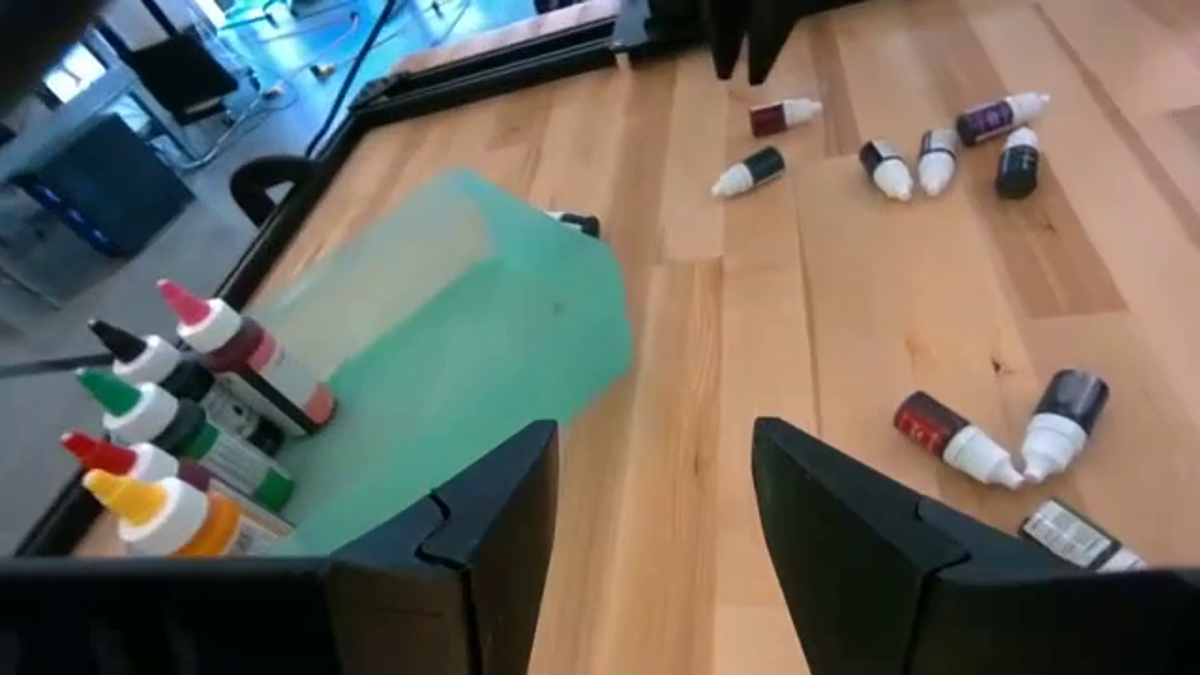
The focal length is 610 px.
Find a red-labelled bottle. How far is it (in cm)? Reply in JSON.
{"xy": [269, 377], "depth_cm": 34.0}
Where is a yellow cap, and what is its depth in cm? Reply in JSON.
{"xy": [135, 497], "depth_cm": 22.6}
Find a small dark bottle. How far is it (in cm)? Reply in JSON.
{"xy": [1022, 156], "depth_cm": 31.8}
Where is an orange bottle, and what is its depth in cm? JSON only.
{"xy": [180, 524], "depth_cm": 23.1}
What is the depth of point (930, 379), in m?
0.271
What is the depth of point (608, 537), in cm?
27.1
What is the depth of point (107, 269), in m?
2.812
